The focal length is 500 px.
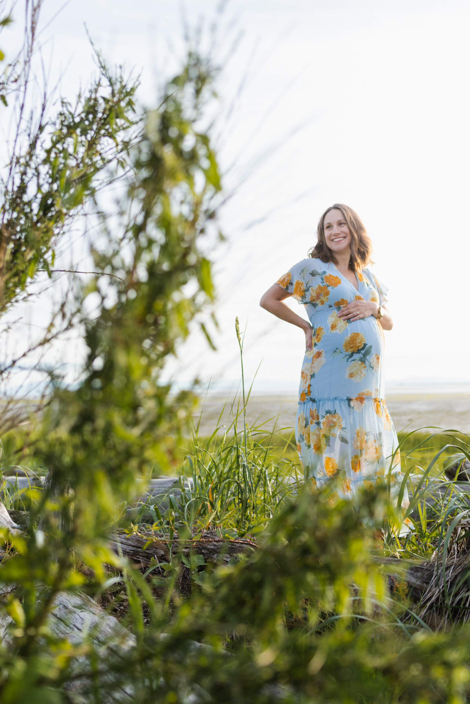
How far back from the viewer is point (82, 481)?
86cm

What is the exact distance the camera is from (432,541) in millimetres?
2893

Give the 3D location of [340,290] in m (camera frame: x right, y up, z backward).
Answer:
(0.81, 0.47, -3.77)

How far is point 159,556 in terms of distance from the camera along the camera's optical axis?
2.38 metres

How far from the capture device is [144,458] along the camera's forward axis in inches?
35.9

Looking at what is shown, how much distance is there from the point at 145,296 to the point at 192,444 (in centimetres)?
233

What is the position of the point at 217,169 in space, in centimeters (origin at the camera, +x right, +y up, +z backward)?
(-3, 32, -88)

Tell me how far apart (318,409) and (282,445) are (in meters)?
3.76

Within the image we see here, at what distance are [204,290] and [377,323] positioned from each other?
3180 mm

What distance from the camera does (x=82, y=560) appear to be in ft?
7.07

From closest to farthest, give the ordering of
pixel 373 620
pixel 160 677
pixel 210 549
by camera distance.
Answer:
pixel 160 677 → pixel 373 620 → pixel 210 549

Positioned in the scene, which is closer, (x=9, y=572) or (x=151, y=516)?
(x=9, y=572)

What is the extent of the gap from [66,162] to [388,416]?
3.16 m

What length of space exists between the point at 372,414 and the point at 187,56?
314 centimetres

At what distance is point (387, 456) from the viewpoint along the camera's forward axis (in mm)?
3846

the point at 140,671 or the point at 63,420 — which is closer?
the point at 63,420

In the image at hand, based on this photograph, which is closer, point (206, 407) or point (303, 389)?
point (206, 407)

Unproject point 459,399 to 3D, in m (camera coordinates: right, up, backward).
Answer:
(12.71, -2.67, -28.08)

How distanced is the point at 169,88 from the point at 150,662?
53.4 inches

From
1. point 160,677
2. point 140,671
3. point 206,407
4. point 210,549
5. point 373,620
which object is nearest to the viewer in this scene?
point 140,671

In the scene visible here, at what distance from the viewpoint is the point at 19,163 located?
1.67 meters

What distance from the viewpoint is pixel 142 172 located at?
962 millimetres

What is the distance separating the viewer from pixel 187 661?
131 centimetres
